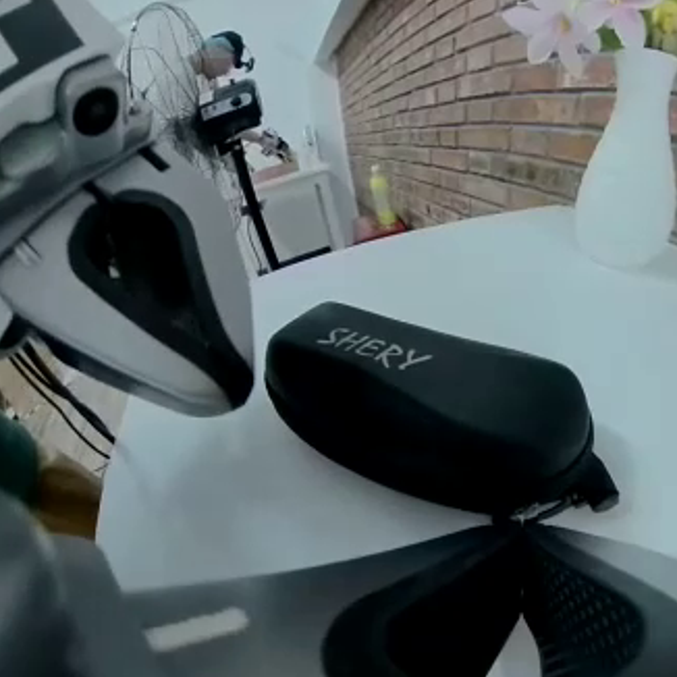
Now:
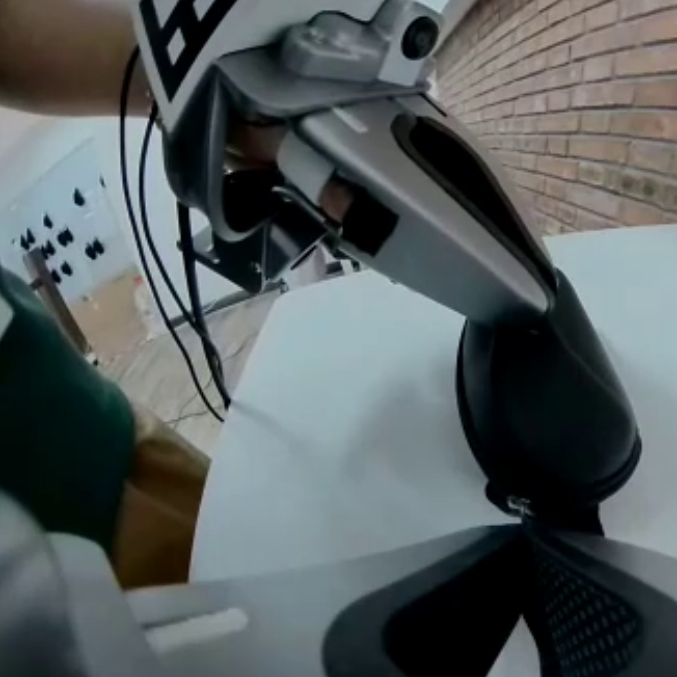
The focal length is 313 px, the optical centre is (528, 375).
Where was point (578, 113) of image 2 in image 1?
[464, 103]
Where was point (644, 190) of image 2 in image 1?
[527, 174]
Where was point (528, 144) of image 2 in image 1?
[422, 137]
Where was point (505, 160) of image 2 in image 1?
[404, 156]
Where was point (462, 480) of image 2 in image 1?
[288, 474]
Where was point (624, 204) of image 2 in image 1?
[510, 190]
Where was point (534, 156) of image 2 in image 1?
[428, 150]
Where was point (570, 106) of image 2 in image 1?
[456, 98]
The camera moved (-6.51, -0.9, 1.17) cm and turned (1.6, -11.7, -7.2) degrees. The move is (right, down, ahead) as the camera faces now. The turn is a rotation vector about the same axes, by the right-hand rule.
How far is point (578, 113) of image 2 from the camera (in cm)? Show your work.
In image 1: (464, 103)
Lens distortion: too large to triangulate
Depth by eye ≈ 61.6 cm
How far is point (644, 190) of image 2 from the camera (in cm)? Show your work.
In image 1: (527, 174)
Lens distortion: too large to triangulate
Depth by eye ≈ 53.1 cm
